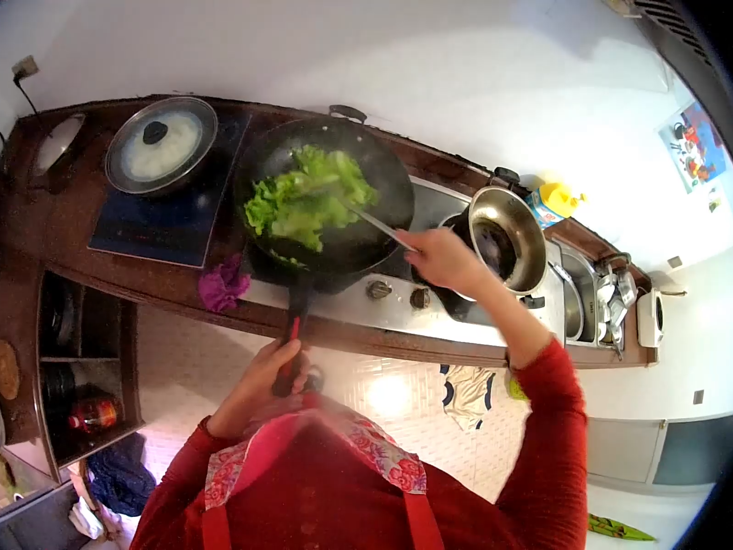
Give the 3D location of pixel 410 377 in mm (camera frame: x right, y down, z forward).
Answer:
(241, 537, 1407)

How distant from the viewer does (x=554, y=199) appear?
66.6 centimetres

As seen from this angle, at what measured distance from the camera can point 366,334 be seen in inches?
24.91

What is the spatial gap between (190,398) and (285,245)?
1.097m

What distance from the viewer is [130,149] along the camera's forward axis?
0.396 metres

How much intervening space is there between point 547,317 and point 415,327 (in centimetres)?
50.9

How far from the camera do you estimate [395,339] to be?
653mm

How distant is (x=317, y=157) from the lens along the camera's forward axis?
565mm

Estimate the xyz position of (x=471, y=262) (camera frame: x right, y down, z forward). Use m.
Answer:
(0.125, -0.015, 0.317)

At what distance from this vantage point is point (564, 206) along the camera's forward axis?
68.1 cm

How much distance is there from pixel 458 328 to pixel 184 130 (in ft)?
2.555

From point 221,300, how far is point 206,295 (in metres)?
0.035

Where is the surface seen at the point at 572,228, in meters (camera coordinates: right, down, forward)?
(0.911, -0.197, 0.984)

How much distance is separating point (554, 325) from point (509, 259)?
33.1cm

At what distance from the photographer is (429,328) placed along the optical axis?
2.142 ft

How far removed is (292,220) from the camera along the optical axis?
0.527 metres

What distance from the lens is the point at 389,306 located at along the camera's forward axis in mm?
631

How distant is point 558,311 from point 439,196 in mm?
561
